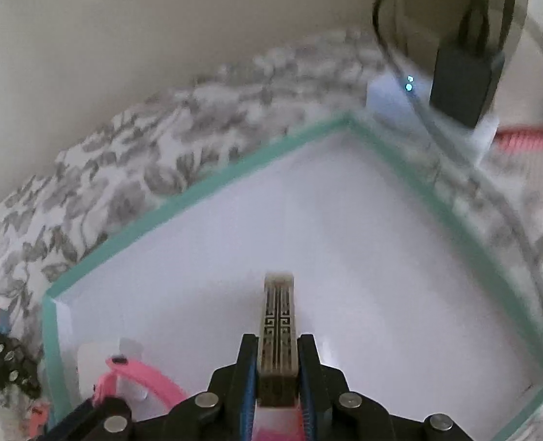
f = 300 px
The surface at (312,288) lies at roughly 0.177 m from the camera.
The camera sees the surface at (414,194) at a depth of 0.186 m.
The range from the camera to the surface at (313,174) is 0.223 m.
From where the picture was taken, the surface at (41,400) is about 0.174 m away.
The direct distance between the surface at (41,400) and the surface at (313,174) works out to 0.311 m.
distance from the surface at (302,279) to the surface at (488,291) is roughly 0.119 m
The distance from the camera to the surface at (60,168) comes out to 0.353 m.
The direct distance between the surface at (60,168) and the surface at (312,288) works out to 0.395 m.
